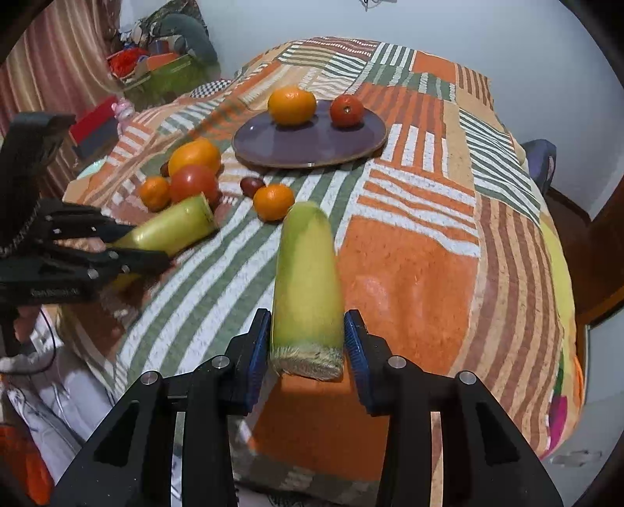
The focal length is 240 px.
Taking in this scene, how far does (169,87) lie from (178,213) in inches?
59.21

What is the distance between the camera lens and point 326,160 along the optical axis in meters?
0.224

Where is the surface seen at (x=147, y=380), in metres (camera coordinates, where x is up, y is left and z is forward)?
(-0.041, 0.053, 0.061)

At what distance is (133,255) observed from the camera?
0.136m

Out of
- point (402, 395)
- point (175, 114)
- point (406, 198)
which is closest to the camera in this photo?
point (402, 395)

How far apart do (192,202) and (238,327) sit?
0.359 ft

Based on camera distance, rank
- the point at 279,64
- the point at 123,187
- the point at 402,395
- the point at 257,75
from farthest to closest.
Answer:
the point at 279,64 > the point at 257,75 > the point at 123,187 > the point at 402,395

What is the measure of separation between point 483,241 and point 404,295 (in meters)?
0.099

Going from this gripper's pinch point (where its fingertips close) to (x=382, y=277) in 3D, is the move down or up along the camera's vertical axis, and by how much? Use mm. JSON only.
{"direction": "up", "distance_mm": 24}

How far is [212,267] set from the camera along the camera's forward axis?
0.164m

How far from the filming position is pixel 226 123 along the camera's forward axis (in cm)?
33.9

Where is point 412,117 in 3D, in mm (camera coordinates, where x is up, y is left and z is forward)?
(218, -167, 299)

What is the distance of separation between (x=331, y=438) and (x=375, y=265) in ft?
0.371

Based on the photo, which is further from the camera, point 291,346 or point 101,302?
point 101,302

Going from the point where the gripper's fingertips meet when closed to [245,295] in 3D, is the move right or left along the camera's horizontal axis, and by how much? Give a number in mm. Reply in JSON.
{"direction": "left", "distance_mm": 37}

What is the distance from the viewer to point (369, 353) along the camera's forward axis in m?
0.083

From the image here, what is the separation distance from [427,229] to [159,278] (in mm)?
215

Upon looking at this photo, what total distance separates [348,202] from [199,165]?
0.469ft

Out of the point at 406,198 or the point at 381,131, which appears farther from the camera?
the point at 381,131

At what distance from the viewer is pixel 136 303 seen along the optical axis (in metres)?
0.144

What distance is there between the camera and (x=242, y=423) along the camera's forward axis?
0.335 feet

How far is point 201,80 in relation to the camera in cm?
120.6

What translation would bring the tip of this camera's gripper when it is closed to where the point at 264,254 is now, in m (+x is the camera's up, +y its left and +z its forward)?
(0.040, 0.030, 0.043)

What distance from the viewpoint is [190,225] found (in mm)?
175

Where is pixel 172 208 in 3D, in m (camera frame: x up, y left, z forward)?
(0.041, 0.108, 0.173)

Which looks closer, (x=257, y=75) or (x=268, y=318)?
(x=268, y=318)

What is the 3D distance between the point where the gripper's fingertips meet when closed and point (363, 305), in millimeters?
39
